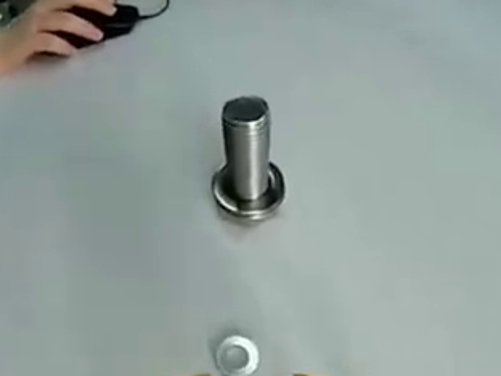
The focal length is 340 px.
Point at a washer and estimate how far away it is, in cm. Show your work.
Pixel: (235, 357)
Edge pixels: (214, 356), (259, 356)
Apparent size = 259 - 214 = 45 px
Real size ≈ 2.0 cm
Distance = focal length * real size / apparent size = 340 * 2.0 / 45 = 15.1 cm
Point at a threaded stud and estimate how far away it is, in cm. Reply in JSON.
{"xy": [248, 156], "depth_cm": 13.9}
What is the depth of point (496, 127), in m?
0.215
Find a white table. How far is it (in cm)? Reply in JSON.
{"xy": [477, 261], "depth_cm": 16.2}
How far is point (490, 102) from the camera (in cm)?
23.2
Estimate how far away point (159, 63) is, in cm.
25.8
